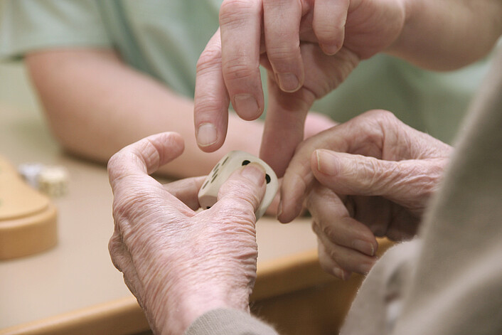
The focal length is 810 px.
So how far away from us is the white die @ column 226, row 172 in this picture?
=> 38.9 cm
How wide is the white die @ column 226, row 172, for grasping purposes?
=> 3.5 cm
